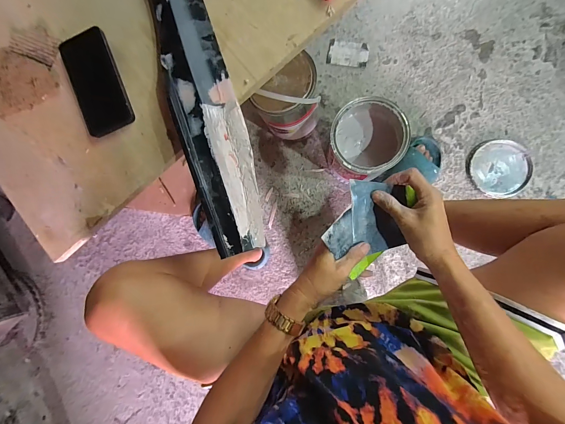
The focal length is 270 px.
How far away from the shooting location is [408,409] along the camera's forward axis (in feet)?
0.84

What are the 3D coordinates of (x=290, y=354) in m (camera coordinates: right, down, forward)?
(0.012, 0.220, 0.416)

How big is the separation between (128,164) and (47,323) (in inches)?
34.92

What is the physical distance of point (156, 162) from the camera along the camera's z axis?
0.43m

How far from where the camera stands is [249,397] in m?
0.34

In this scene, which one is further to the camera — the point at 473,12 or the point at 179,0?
the point at 473,12

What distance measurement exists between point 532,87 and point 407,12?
1.299 feet

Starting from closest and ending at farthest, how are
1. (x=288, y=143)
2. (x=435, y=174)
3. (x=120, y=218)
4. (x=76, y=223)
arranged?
1. (x=76, y=223)
2. (x=435, y=174)
3. (x=288, y=143)
4. (x=120, y=218)

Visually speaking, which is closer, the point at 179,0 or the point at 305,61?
the point at 179,0

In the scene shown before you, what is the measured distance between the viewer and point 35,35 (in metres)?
0.46

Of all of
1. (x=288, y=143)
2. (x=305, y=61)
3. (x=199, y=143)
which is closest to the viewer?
(x=199, y=143)

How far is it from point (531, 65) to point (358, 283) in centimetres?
75.1

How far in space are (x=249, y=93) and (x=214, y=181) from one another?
156 mm

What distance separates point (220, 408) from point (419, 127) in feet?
2.61

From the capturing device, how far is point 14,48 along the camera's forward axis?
455 mm

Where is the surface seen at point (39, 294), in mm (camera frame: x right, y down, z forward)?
(-844, 286, 934)

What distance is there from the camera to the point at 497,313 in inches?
11.92

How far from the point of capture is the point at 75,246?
44.8 centimetres

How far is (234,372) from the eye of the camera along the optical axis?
35.6 cm

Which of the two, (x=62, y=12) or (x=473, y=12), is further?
(x=473, y=12)

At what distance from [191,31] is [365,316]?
1.722ft

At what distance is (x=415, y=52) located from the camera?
768 millimetres

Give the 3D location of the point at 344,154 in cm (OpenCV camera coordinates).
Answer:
(15.2, -14.2, 66.0)
